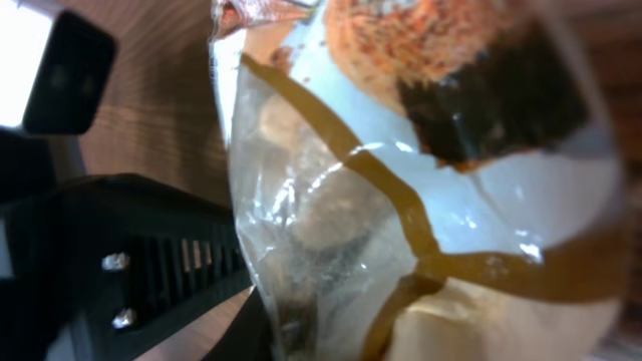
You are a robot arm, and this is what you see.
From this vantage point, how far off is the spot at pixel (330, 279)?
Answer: 9.6 cm
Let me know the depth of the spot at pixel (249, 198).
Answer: 12.7 cm
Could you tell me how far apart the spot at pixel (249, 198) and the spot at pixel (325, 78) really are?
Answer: 5.4 cm
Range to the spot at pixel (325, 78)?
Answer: 12.3 cm
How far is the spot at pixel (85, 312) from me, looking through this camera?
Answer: 10.5 cm
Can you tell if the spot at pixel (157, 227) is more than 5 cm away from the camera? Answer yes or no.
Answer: Yes
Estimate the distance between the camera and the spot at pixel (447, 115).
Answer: 10.6 cm
